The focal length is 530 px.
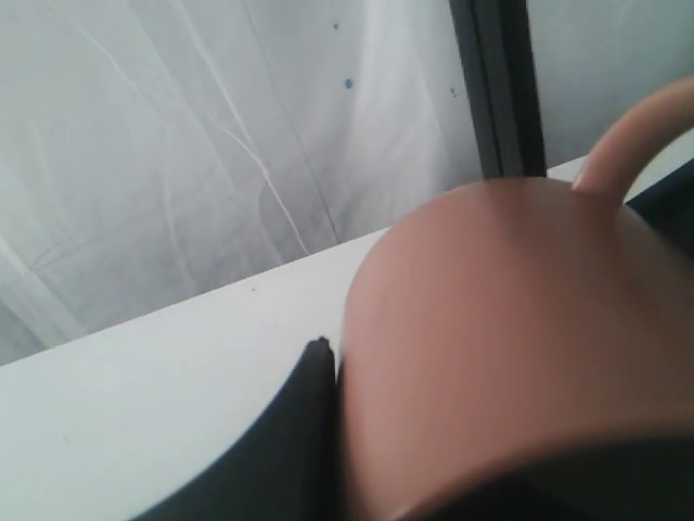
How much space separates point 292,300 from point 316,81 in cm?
26.3

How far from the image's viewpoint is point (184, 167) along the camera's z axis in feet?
2.147

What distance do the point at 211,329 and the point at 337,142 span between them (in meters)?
0.277

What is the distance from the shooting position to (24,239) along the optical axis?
646 millimetres

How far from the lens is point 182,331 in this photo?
586 millimetres

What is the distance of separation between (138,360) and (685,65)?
2.530 ft

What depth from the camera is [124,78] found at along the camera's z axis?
599 mm

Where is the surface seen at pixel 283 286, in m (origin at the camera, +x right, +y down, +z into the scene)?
(-0.070, 0.056, 0.606)

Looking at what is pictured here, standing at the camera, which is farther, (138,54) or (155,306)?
(155,306)

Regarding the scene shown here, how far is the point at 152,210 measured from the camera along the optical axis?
0.667 meters

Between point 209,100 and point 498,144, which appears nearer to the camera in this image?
point 498,144

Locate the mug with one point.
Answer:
(510, 347)

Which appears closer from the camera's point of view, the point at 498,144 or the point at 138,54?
the point at 498,144

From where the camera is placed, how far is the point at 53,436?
50.0 centimetres

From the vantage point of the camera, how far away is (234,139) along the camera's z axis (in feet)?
2.140

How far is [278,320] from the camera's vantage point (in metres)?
0.555

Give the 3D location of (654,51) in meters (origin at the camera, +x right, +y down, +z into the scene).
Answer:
(0.397, -0.238, 0.693)

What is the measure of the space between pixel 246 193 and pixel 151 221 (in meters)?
0.123
